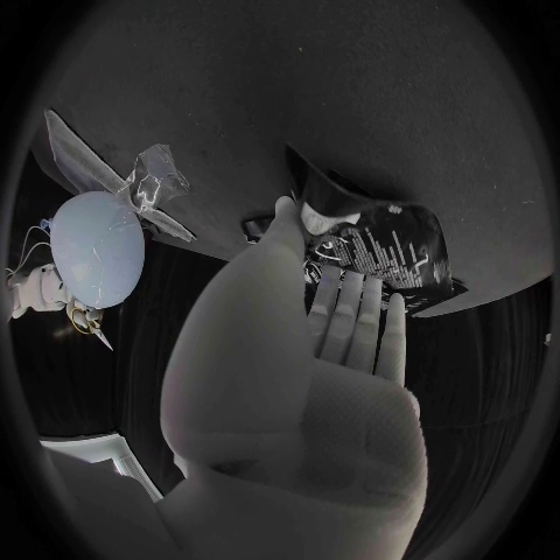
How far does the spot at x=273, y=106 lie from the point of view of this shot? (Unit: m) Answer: 0.059 m
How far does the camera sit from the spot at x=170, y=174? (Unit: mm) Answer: 120 mm
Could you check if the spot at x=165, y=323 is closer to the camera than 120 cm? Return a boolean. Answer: True
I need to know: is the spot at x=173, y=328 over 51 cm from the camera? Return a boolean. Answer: True
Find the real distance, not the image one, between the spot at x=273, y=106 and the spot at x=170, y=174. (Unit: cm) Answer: 12.3 cm
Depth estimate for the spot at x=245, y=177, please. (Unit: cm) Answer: 11.2 cm
